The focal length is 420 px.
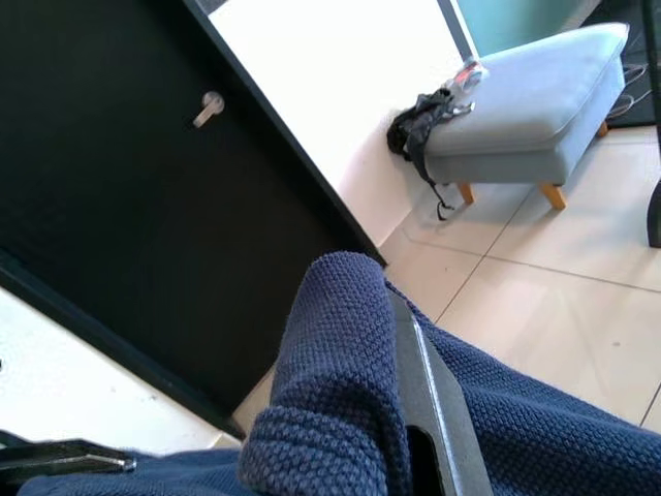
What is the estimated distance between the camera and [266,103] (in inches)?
47.16

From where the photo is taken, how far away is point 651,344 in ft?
2.865

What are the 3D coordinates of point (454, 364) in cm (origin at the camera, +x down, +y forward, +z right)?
(3.1, 10.5, 3.1)

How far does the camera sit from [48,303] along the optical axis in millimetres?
966

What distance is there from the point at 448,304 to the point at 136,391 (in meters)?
0.896

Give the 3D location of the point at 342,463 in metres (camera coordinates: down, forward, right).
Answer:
(0.030, 0.057, 0.002)

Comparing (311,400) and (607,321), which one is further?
(607,321)

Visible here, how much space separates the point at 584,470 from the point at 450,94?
4.582 ft

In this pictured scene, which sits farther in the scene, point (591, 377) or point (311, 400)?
point (591, 377)

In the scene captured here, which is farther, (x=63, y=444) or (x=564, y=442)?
(x=63, y=444)

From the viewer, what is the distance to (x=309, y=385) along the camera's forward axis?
0.209ft

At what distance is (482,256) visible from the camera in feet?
4.200

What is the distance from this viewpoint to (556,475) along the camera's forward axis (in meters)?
0.078

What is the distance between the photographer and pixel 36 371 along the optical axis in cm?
97.6

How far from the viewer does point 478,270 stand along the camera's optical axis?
1251 millimetres

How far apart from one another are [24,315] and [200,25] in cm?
82.6

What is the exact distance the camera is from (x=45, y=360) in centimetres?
98.1

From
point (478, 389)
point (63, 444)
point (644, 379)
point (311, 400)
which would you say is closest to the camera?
point (311, 400)

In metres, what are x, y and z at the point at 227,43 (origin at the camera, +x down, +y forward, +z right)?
(-0.537, 1.124, -0.278)

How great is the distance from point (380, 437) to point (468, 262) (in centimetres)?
130.0

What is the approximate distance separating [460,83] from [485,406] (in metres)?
1.455

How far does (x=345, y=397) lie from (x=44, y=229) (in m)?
1.241

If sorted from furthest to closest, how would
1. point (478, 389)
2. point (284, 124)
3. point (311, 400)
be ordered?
point (284, 124) > point (478, 389) > point (311, 400)
